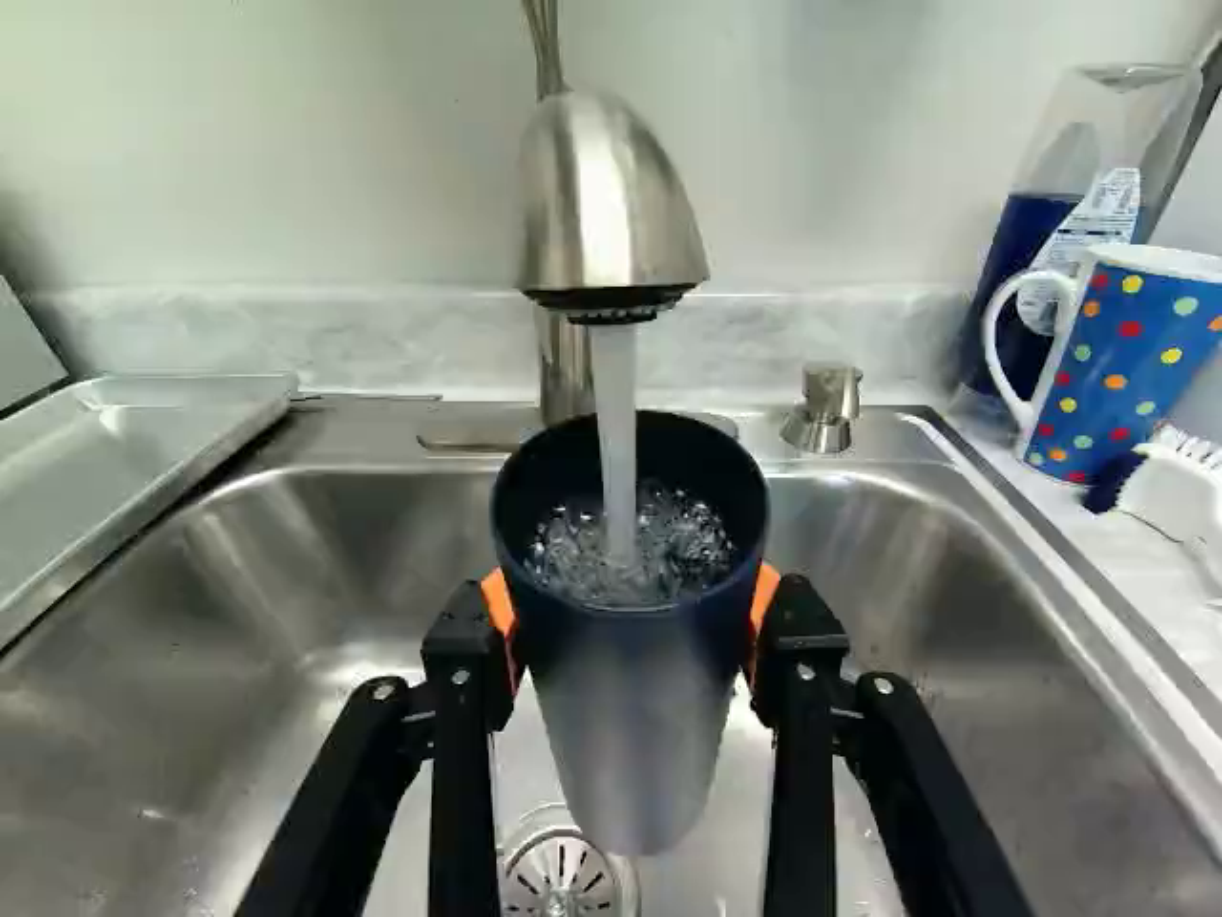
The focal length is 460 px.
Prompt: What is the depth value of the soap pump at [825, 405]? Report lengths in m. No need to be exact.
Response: Maybe 0.34 meters.

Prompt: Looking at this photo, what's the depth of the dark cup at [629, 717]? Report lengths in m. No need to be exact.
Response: Close to 0.11 meters.

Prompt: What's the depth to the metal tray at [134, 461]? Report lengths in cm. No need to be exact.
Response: The depth is 36 centimeters.

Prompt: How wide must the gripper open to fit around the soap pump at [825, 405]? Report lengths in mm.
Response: About 42 millimeters across.

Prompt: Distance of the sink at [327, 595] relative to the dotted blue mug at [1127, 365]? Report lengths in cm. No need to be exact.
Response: Estimated: 59 centimeters.

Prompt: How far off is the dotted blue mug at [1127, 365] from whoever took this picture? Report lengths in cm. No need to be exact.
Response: 26 centimeters or so.

